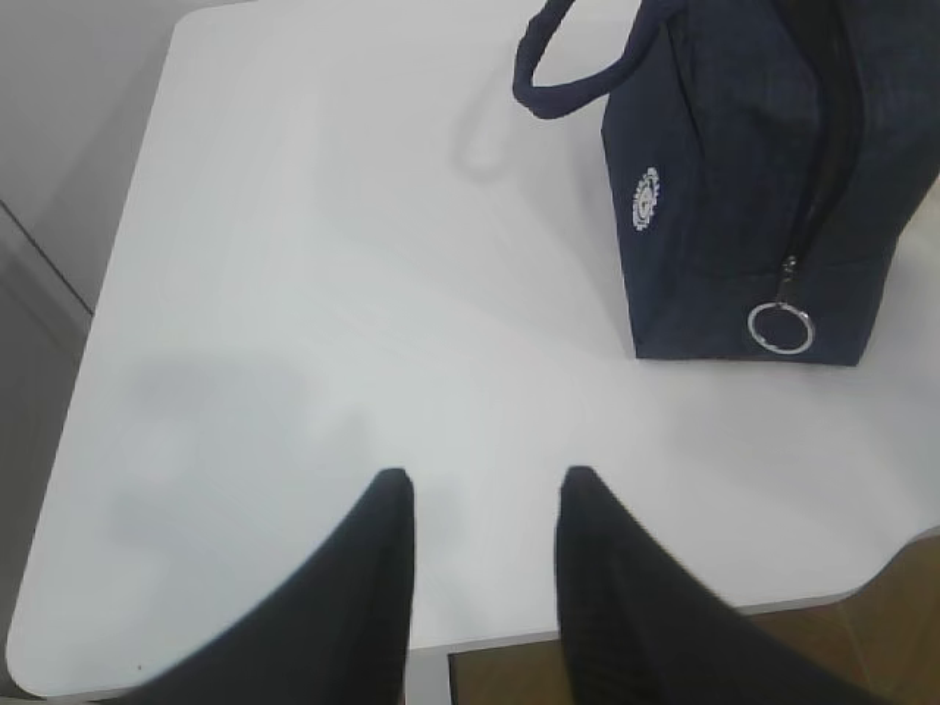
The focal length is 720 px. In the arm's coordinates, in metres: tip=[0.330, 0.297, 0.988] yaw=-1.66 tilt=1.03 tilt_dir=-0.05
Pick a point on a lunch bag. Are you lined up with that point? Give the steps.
Lunch bag: at (757, 176)
Where the gripper would land, going straight down: below the image
Error right in the image: about 0.111 m
Error up in the image: about 0.190 m
Image right, in the arm's axes = (cos(yaw), sin(yaw)) = (cos(-1.66), sin(-1.66)) = (-0.089, -0.996)
Image up, in the arm's axes = (-sin(yaw), cos(yaw)) = (0.996, -0.089)
Move = error right * image right + error up * image up = 0.111 * (-0.089, -0.996) + 0.190 * (0.996, -0.089) = (0.179, -0.127) m
New position = tip + move = (0.330, 0.297) + (0.179, -0.127) = (0.509, 0.170) m
Distance to move = sqrt(0.179^2 + (-0.127)^2) = 0.219 m
Lined up (within 0.02 m)? 0.219 >= 0.02, so no
